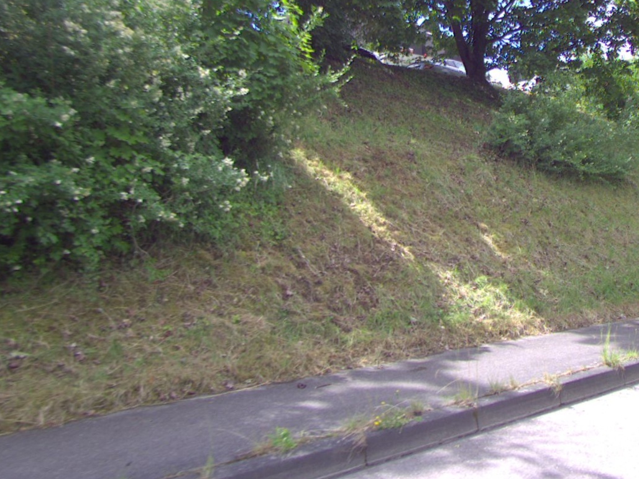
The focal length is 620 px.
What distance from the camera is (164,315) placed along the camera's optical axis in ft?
18.6

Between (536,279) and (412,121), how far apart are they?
5995 millimetres

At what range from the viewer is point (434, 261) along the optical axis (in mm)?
7942

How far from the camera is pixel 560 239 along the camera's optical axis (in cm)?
973

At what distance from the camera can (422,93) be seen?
1679 centimetres

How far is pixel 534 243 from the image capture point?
9.23 metres

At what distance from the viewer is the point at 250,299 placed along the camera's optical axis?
6.18 metres

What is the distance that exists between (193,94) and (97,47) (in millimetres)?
1123

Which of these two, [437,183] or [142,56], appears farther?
[437,183]

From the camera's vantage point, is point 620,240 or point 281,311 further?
point 620,240

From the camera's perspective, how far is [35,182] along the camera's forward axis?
4984mm

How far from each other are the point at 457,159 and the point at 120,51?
6.98 m

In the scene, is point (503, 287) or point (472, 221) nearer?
point (503, 287)

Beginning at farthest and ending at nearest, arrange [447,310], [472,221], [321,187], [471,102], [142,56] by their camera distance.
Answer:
[471,102], [472,221], [321,187], [447,310], [142,56]

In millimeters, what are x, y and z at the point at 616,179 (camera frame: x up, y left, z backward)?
(1313, -6853, -13401)

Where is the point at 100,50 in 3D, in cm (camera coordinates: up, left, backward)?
(157, 185, -558)

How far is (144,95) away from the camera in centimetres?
674

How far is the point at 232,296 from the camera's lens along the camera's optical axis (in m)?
6.10

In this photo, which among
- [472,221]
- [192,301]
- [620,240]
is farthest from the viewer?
[620,240]

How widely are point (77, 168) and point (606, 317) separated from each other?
6.59 m

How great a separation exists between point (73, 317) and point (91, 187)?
3.46 feet

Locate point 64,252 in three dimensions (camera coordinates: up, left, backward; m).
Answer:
(-0.10, 2.11, -5.57)

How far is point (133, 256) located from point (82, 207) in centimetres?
79
